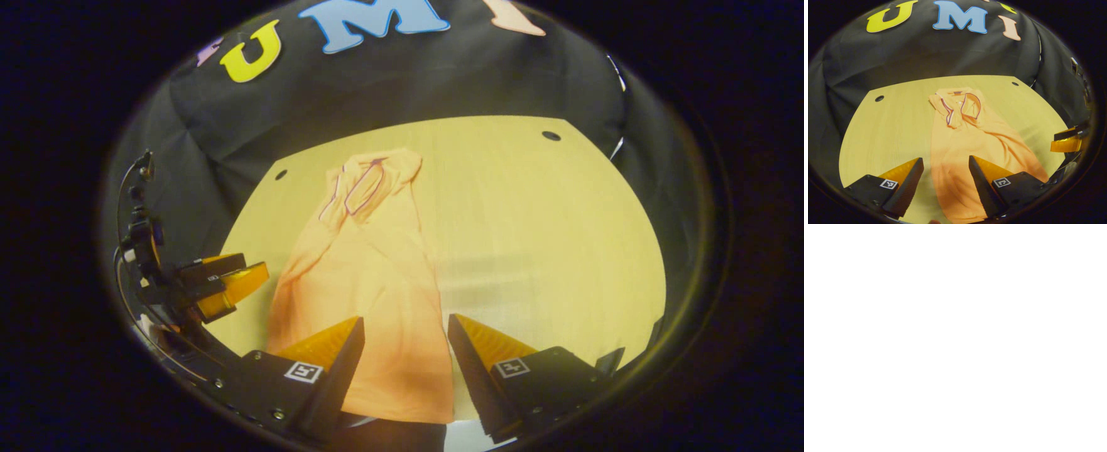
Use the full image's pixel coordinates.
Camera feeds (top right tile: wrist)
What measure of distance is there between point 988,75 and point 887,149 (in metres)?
0.759

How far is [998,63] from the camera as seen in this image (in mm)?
618

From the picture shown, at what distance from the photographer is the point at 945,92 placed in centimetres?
45.2

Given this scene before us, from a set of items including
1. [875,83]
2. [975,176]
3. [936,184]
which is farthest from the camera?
[875,83]

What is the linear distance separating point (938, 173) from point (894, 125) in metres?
0.232

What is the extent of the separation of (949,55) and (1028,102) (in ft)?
1.791

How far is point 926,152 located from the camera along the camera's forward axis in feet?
0.756

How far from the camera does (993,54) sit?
552 millimetres

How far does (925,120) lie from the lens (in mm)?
318

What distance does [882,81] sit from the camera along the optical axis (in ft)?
1.536

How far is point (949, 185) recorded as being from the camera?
0.547ft

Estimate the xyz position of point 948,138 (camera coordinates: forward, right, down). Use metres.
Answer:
(0.268, -0.024, 0.084)

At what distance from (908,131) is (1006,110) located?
39.2 centimetres

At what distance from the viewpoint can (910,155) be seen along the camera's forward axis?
8.41 inches

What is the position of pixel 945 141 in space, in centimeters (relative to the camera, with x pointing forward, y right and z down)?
(25.8, -3.3, 9.3)

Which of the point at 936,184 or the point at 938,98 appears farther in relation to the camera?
the point at 938,98

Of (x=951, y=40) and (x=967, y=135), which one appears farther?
(x=951, y=40)
